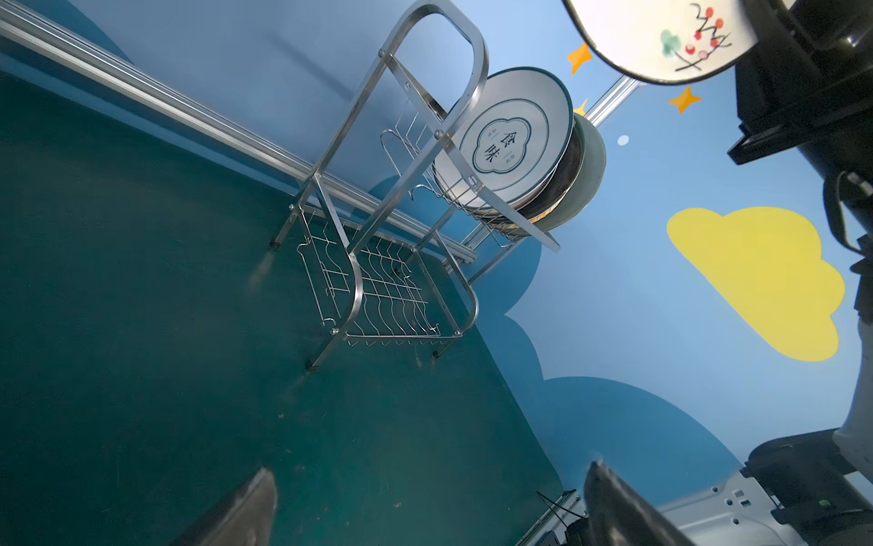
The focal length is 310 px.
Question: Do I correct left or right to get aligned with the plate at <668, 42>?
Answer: Right, no doubt.

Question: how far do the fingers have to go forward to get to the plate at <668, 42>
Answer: About 6 in along the axis.

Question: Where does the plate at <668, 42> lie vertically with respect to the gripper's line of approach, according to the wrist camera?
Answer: Target offset 5 in up.

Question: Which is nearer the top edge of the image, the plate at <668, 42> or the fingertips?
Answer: The plate at <668, 42> is closer to the top edge than the fingertips.

